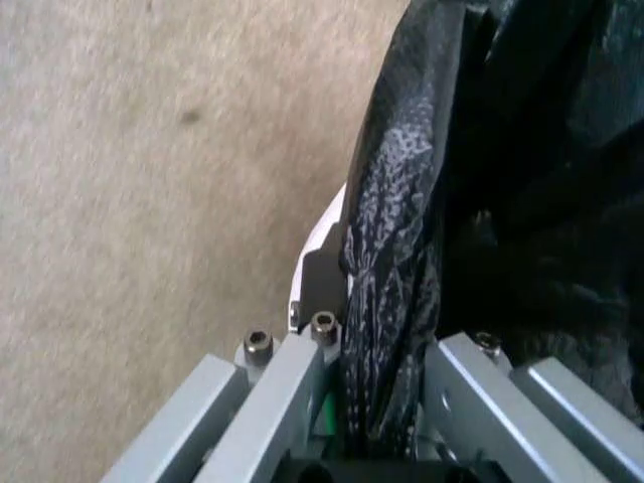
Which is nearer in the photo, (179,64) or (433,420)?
(433,420)

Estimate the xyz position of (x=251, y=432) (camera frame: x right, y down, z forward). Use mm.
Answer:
(-13, 28, 64)

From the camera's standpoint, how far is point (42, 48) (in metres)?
0.310

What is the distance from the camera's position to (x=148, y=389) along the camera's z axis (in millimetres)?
300

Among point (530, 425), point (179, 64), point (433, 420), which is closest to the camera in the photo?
point (530, 425)

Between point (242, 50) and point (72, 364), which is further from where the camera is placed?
point (242, 50)

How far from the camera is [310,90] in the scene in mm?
409

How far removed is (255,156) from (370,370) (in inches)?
12.32

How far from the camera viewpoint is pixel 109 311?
0.298 metres

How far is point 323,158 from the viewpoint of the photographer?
0.400 m

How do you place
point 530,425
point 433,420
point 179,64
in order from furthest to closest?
1. point 179,64
2. point 433,420
3. point 530,425

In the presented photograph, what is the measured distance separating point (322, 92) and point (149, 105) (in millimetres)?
200

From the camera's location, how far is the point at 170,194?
1.087 feet

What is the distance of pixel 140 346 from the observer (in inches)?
11.91

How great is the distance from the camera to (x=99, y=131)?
0.317 metres

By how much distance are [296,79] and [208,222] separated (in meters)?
0.173

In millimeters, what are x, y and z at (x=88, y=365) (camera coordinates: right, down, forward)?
(-205, 81, 286)

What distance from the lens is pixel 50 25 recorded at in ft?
1.034

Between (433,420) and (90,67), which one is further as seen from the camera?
(90,67)

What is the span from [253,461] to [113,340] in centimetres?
29.8

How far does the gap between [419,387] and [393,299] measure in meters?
0.019

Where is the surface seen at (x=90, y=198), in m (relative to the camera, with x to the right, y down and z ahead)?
(-0.217, -0.031, 0.306)

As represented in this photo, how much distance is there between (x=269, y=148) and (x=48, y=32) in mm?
225
